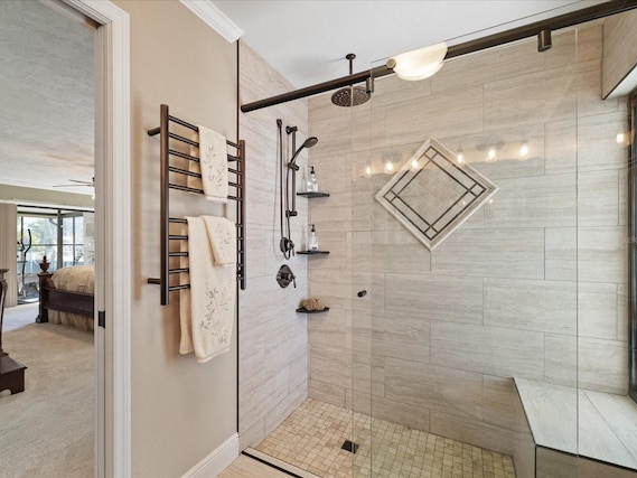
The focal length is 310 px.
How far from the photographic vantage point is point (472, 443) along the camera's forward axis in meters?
1.90

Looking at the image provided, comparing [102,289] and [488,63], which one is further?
[488,63]

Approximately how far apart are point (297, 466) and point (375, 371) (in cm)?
73

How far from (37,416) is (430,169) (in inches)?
129

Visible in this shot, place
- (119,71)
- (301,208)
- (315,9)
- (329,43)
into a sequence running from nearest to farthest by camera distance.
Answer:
(119,71), (315,9), (329,43), (301,208)

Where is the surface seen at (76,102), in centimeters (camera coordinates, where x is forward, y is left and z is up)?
(262, 214, 121)

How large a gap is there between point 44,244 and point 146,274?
7556mm

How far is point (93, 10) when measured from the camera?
1.11 metres

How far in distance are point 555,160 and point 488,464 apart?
1.72 meters

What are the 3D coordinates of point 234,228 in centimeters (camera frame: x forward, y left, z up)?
(163, 45, 5)

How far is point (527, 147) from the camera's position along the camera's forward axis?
1.72m

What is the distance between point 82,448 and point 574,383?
2877mm

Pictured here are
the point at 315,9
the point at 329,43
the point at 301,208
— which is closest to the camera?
the point at 315,9

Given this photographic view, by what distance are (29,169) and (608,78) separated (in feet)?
22.9

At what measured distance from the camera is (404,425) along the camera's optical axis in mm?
1931

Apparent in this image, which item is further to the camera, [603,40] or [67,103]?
[67,103]

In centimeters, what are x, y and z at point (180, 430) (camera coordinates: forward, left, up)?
(147, 67, -93)

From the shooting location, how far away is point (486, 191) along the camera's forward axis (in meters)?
1.80

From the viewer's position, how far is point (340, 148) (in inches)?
101

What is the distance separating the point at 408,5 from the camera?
1.65m

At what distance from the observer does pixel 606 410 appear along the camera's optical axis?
5.53 feet

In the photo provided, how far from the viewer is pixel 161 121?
1239 millimetres

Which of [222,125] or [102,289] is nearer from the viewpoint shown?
[102,289]
